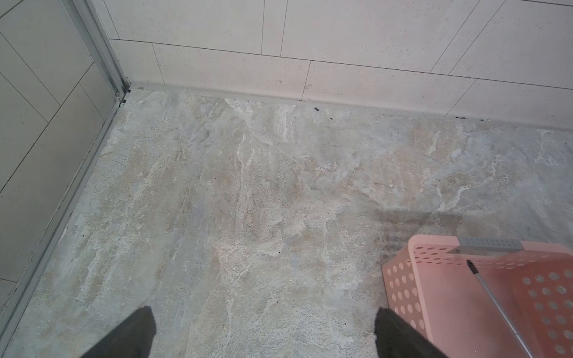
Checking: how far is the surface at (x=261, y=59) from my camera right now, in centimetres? 44 cm
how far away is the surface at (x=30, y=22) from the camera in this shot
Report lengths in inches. 11 in
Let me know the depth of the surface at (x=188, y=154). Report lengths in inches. 15 in
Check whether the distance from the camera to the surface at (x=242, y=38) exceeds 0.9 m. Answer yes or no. no
